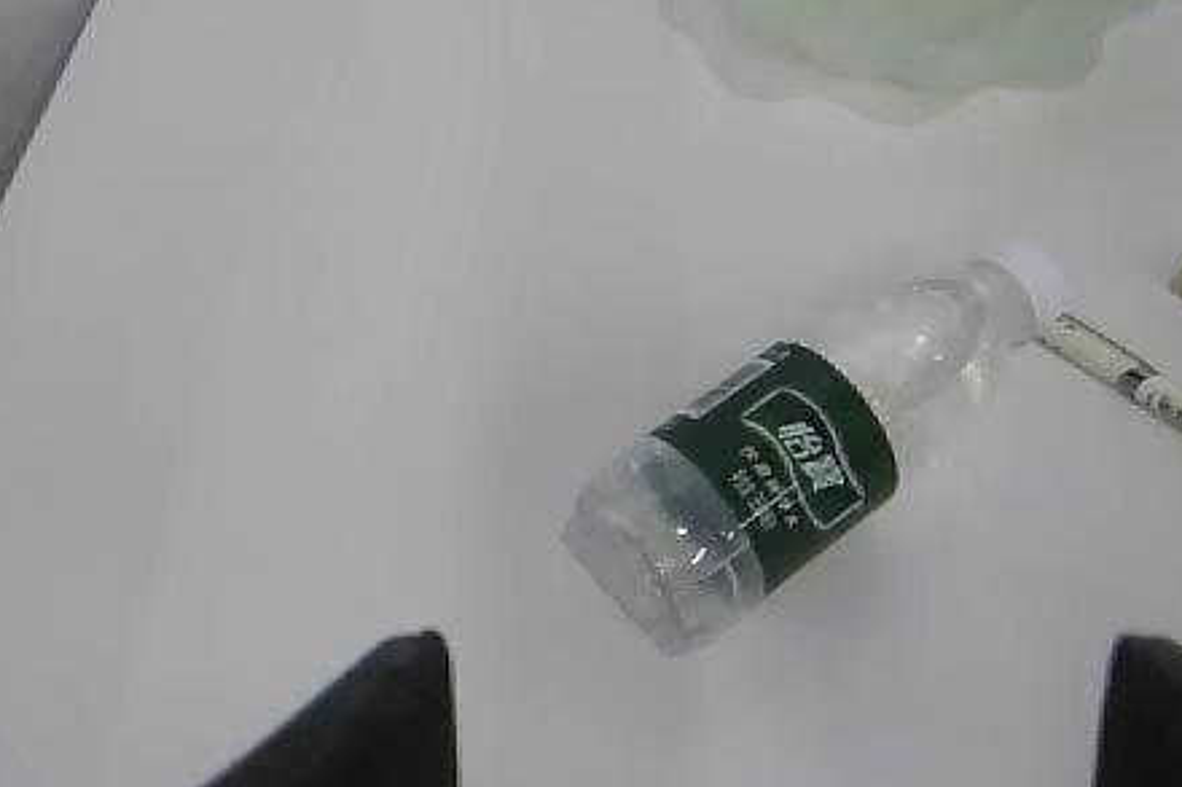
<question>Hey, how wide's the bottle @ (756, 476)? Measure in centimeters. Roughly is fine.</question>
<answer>Something like 6cm.</answer>
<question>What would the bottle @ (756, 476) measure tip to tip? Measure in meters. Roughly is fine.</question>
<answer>I'd put the bottle @ (756, 476) at 0.18m.</answer>
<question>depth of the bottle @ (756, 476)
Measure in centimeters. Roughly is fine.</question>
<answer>Depth: 36cm.</answer>
